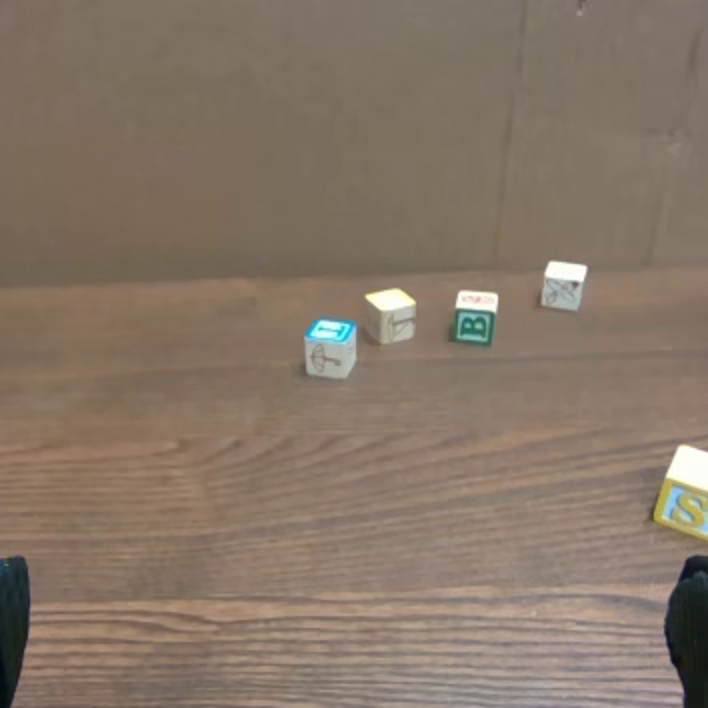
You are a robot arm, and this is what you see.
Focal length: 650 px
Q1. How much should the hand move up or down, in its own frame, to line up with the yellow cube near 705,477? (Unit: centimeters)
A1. 11.7 centimeters down

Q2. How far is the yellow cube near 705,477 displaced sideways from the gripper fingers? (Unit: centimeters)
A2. 18.7 centimeters to the right

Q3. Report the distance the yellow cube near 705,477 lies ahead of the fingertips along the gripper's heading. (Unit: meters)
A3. Approximately 0.188 meters

